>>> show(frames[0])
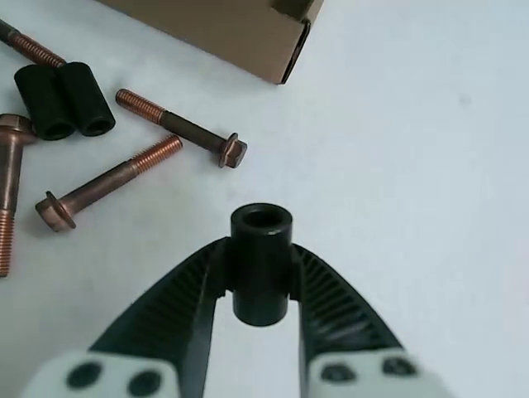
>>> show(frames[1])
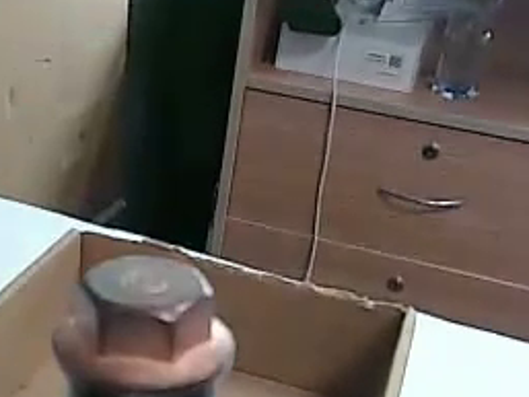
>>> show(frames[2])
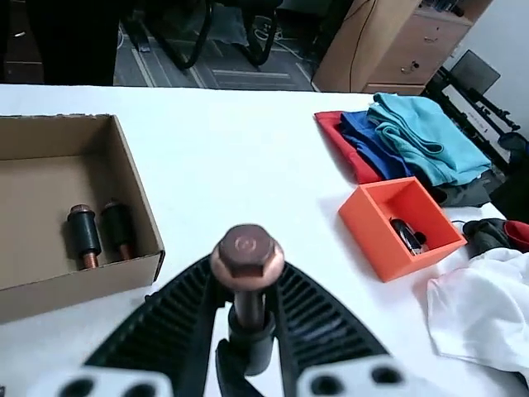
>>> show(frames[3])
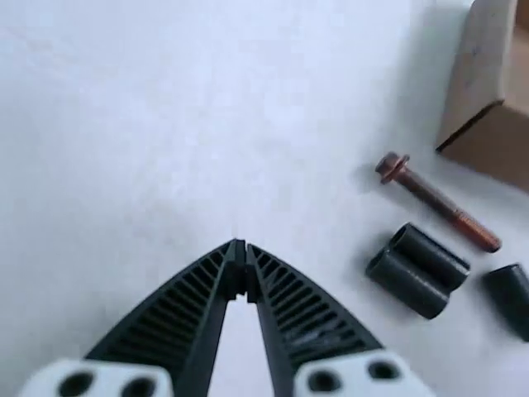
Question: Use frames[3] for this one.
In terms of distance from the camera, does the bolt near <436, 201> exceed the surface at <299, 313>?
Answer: Yes.

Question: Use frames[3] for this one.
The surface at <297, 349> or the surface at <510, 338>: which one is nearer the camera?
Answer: The surface at <297, 349>.

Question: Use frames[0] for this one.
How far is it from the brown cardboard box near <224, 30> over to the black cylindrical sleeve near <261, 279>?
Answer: 14.0 cm.

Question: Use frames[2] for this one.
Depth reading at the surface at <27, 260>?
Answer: 28.4 cm.

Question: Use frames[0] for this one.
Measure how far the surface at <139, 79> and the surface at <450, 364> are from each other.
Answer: 23.1 cm.

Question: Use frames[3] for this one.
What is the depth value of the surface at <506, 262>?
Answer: 19.2 cm.

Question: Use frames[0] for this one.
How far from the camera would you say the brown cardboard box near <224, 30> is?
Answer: 19.9 cm.

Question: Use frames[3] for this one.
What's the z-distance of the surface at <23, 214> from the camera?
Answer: 16.9 cm.

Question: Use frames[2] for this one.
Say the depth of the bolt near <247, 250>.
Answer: 10.9 cm.

